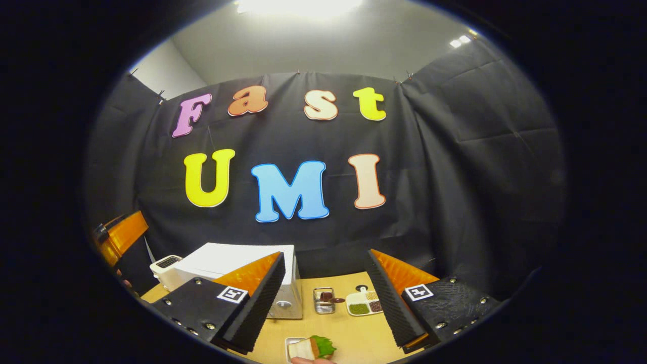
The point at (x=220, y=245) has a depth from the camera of 22.1 inches.
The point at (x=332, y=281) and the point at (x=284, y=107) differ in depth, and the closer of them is the point at (x=332, y=281).
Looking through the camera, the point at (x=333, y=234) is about 29.6 inches away.
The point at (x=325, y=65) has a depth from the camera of 35.6 inches.
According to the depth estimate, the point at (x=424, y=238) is 30.8 inches from the camera.
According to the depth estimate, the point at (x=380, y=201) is 31.2 inches from the camera.
